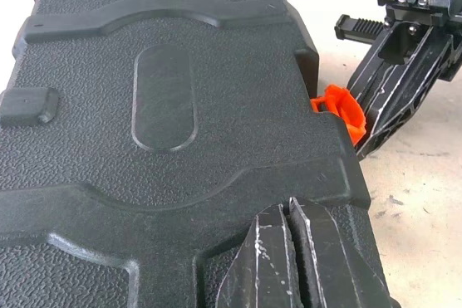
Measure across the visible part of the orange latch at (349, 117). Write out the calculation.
Actual span ≈ 2.5 cm
Edges: (324, 94), (365, 131)
Span in pixels = √((365 − 324)² + (131 − 94)²) = 55 px
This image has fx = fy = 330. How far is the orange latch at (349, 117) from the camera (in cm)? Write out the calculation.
Distance = focal length × actual span / span in pixels = 330 × 2.5 / 55 = 15.0 cm
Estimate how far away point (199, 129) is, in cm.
12.3
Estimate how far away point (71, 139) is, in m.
0.118
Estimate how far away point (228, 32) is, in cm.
15.8
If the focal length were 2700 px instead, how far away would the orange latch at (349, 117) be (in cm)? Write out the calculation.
Distance = focal length × actual span / span in pixels = 2700 × 2.5 / 55 = 122.7 cm
